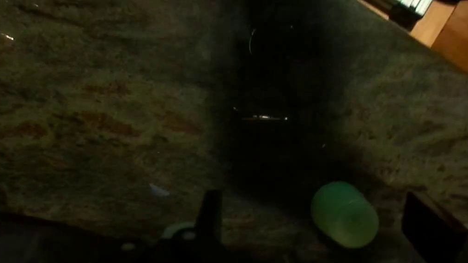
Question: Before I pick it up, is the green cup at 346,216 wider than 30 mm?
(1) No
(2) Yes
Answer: (2) Yes

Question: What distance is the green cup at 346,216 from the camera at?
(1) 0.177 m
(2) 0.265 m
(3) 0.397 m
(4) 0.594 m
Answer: (3) 0.397 m

